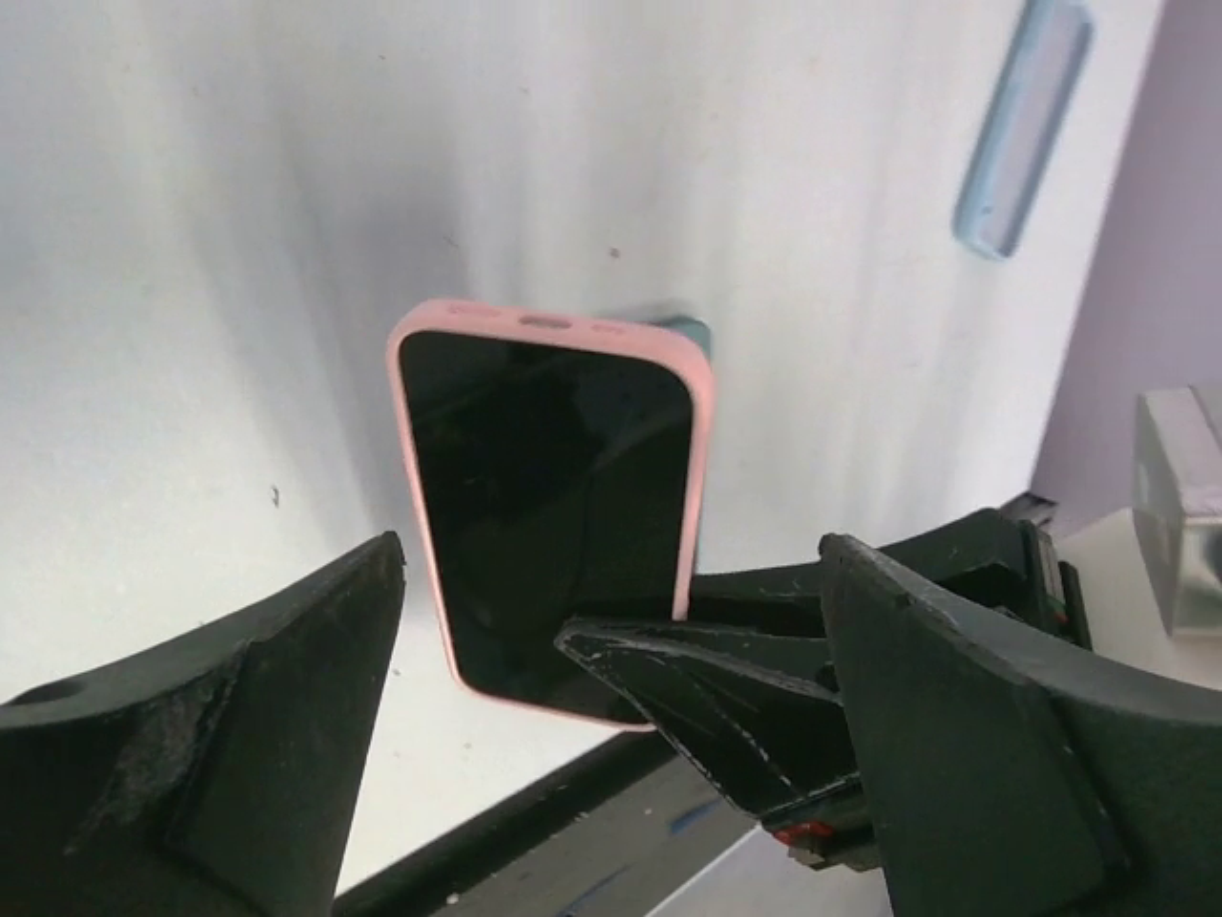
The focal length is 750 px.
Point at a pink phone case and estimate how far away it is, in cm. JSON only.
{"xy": [455, 316], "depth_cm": 16.3}
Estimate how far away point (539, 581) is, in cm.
20.8
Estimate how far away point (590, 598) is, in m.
0.210
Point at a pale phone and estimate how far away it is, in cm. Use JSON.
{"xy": [554, 430], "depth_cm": 17.6}
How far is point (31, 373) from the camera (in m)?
0.178
